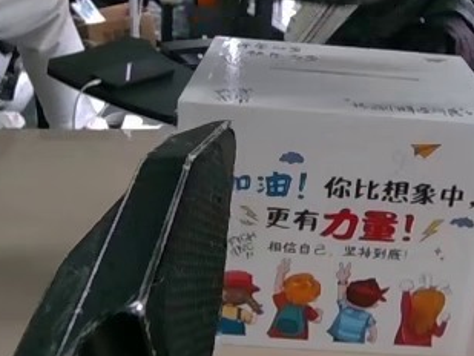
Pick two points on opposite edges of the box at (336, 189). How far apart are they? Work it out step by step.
True size ≈ 17.5 cm
Endpoints: (324, 348), (347, 48)
Size in the image = √((347 − 324)² + (348 − 48)²) = 301 px
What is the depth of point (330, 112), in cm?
29.7
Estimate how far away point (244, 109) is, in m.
0.297
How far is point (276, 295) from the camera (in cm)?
31.9
